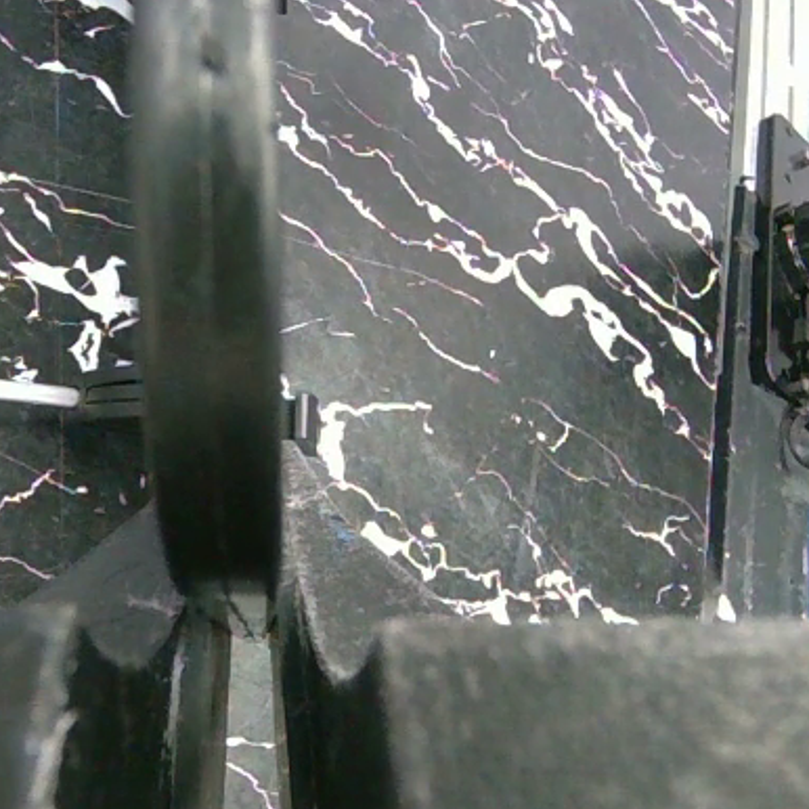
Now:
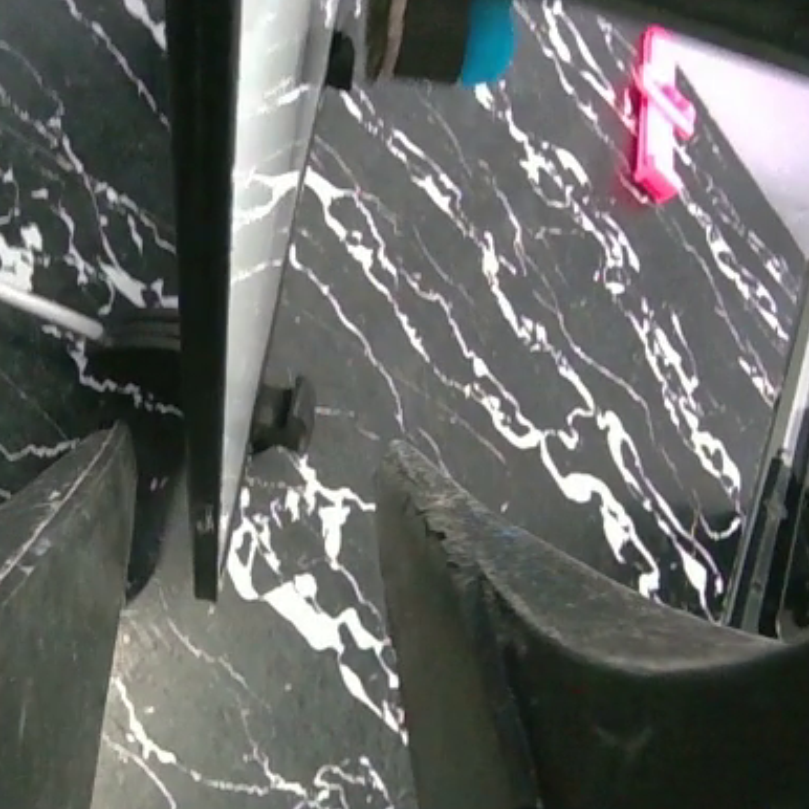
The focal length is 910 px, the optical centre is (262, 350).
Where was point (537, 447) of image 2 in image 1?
[511, 276]
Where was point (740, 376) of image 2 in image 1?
[693, 112]
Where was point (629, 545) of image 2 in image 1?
[619, 340]
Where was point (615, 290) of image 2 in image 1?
[552, 66]
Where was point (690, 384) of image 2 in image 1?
[646, 143]
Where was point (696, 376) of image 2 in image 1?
[650, 131]
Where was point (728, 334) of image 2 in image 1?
[673, 70]
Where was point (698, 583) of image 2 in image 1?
[689, 351]
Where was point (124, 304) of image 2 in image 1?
[52, 298]
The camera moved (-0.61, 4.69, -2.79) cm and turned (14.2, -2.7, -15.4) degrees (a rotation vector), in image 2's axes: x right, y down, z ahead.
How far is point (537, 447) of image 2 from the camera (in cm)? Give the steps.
Same point in image 1: (511, 276)
Lens distortion: small
With the camera's turn undone = (511, 276) rotated by (-14.2, 2.7, 15.4) degrees = (543, 579)
Parallax in y = 579 - 447 = 132 px
Pixels from centre = 579 - 350 = 229 px
Depth = (focal length * move down - pixels from centre * move ahead) / parallax = (910 * 4.69 - 229 * (-2.79)) / 132 = (4267.9 - (-638.91)) / 132 = 4906.81 / 132 = 37.2 cm
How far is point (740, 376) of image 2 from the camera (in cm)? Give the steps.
Same point in image 1: (693, 112)
Lens distortion: small
With the camera's turn undone = (693, 112) rotated by (-14.2, 2.7, 15.4) degrees = (757, 465)
Parallax in y = 465 - 376 = 89 px
Pixels from centre = 465 - 350 = 115 px
Depth = (focal length * move down - pixels from centre * move ahead) / parallax = (910 * 4.69 - 115 * (-2.79)) / 89 = (4267.9 - (-320.85)) / 89 = 4588.75 / 89 = 51.6 cm
